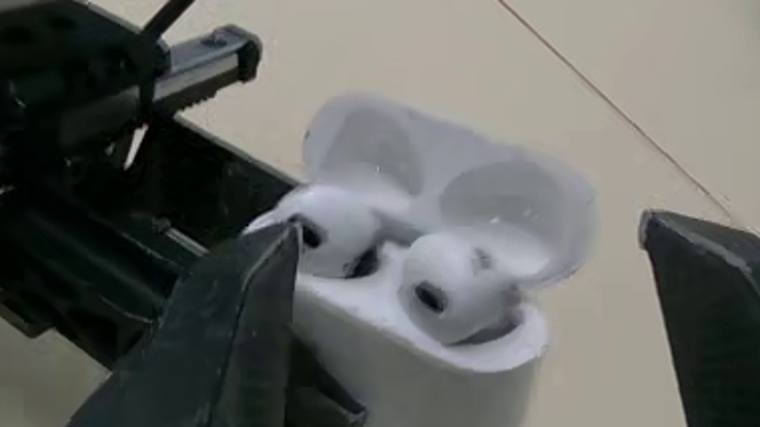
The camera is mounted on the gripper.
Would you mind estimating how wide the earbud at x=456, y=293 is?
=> 1.7 centimetres
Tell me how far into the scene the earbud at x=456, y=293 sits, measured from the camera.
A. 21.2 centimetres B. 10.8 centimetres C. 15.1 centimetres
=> B
